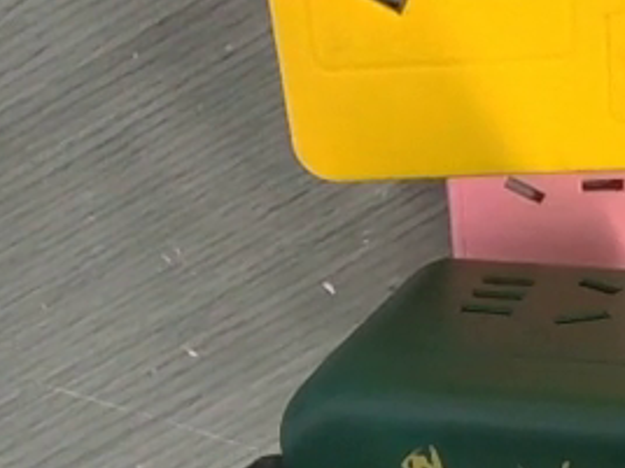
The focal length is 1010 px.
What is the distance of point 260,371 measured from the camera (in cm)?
23.4

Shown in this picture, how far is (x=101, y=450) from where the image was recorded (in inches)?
9.58

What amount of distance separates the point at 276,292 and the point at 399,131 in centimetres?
10.9

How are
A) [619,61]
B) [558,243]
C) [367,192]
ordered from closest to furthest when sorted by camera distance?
1. [619,61]
2. [558,243]
3. [367,192]

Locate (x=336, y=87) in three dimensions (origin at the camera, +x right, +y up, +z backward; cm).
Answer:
(0.3, 1.7, -12.3)

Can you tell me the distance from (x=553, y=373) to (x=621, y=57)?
0.039 metres

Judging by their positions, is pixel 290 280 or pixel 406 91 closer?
pixel 406 91

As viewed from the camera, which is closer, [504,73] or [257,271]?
[504,73]

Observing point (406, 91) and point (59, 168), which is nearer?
point (406, 91)

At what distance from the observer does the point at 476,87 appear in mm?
119

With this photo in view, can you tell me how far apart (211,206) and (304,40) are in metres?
0.103

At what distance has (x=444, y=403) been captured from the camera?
0.396 feet

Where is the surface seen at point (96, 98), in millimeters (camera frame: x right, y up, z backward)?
(-41, 26, -218)

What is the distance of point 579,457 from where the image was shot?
11.3cm

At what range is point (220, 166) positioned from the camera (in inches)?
8.64

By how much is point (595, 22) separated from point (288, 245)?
0.392 ft

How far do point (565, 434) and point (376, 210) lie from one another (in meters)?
0.111

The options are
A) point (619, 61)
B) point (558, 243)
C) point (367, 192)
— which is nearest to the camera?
point (619, 61)

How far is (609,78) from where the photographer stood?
115 millimetres

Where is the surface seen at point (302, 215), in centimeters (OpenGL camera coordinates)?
(-0.1, 0.4, -22.1)

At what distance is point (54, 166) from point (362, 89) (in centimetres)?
11.5

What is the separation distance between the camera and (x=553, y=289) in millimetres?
148

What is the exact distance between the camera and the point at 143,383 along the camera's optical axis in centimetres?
23.7
